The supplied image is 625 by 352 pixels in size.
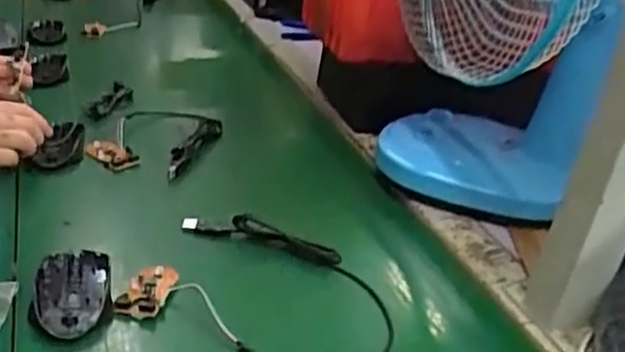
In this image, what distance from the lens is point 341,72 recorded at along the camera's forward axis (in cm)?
102.5

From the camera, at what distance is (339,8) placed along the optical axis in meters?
0.88

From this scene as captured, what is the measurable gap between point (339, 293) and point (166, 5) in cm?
104.2

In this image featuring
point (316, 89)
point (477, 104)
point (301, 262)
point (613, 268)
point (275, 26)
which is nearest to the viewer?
point (613, 268)

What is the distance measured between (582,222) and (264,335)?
11.74 inches

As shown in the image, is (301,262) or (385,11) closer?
(301,262)

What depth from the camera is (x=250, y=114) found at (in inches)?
43.78

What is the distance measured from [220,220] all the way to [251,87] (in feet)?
1.75

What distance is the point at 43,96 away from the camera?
987 mm

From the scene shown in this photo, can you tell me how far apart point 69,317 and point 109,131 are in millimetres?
406

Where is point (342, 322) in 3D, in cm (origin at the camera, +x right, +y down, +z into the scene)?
(2.5, 13.7, 68.3)

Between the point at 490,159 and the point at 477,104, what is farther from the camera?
the point at 477,104

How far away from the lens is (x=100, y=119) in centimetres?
90.9

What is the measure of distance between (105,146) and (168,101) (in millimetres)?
224

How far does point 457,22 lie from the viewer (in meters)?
0.81

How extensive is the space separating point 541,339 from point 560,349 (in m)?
0.01

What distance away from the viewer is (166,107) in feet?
3.31

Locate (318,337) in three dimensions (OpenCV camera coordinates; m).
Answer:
(0.003, 0.154, 0.691)

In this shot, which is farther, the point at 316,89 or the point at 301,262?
the point at 316,89

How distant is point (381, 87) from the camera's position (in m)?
1.03

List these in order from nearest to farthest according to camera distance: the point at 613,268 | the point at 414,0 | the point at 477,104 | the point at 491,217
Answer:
the point at 613,268
the point at 491,217
the point at 414,0
the point at 477,104

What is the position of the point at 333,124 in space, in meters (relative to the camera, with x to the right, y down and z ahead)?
(0.025, -0.075, 1.108)

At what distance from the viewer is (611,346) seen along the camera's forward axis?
1.837ft
